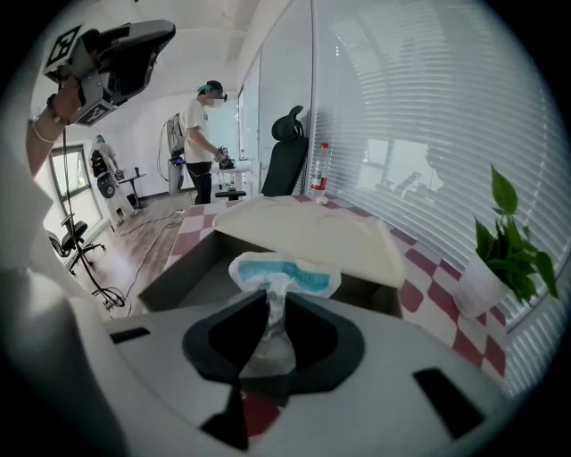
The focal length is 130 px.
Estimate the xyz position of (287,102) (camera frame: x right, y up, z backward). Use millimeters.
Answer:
(50, 943, -791)

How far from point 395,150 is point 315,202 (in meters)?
0.346

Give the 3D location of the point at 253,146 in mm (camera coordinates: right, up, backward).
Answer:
(-400, 1191, -1782)

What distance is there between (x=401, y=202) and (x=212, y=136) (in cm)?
385.3

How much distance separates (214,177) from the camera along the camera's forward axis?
9.206ft

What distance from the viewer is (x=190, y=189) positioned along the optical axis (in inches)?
126.63

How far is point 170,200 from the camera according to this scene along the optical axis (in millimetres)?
2632

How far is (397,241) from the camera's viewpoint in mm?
302

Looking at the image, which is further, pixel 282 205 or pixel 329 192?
pixel 329 192

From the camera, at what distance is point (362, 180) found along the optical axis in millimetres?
485

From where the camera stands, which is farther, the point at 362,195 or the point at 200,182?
the point at 200,182

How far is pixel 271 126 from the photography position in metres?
1.121

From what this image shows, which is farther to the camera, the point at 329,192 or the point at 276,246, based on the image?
the point at 329,192

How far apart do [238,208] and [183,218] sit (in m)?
2.362

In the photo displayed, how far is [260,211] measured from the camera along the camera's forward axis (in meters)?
0.229

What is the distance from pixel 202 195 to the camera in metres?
1.364

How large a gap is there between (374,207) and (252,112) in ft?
6.984
